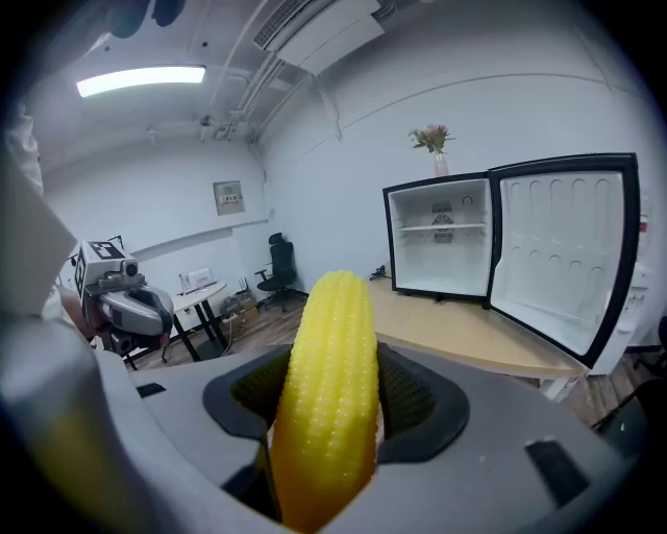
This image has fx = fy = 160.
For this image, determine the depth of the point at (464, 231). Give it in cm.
60.0 cm
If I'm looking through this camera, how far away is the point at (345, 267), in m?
1.899 m
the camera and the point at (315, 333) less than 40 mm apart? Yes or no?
no
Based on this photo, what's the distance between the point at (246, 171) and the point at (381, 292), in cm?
299.6 cm
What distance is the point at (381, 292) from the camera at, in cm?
78.7 cm
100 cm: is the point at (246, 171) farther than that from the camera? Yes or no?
yes
